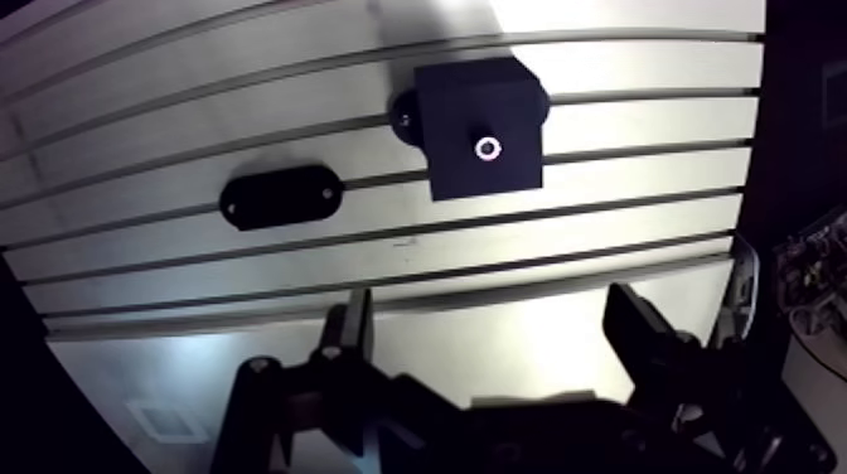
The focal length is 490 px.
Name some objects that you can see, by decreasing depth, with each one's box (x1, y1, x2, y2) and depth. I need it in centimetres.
1. black oval plate: [219, 165, 344, 231]; 37.1 cm
2. black square block: [415, 58, 550, 200]; 28.3 cm

